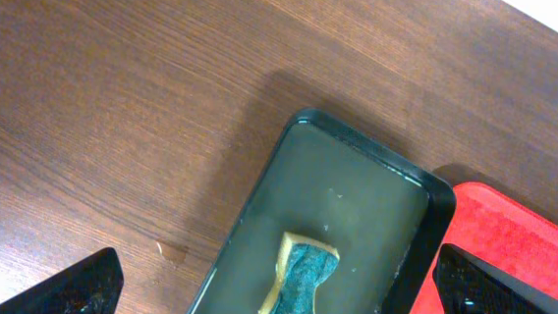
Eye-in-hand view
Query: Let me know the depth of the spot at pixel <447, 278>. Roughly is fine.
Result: 9 cm
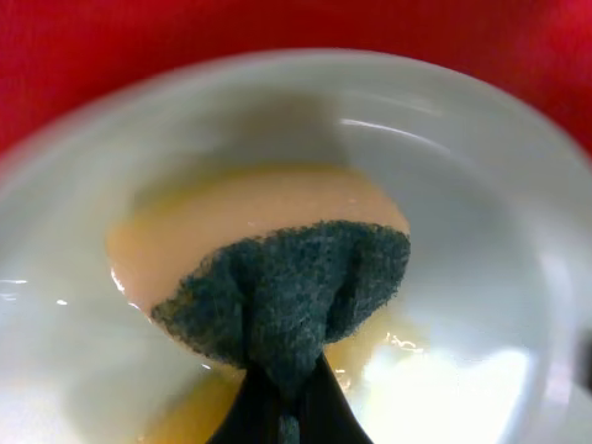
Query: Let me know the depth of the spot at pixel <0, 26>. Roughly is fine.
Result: 7 cm
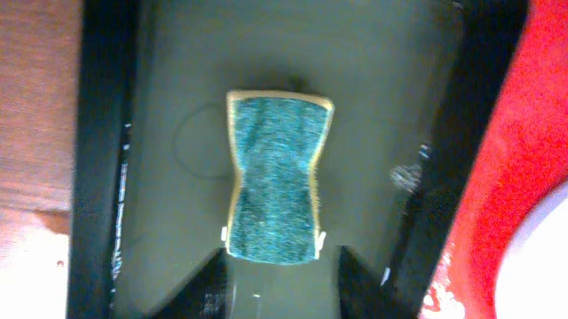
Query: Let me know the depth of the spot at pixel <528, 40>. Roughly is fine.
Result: 16 cm
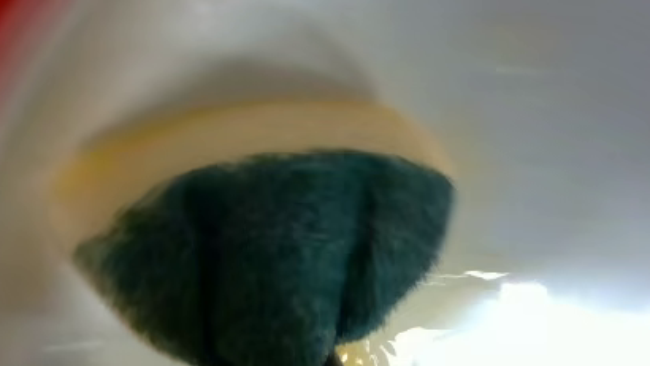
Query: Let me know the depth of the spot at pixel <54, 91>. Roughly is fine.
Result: 8 cm
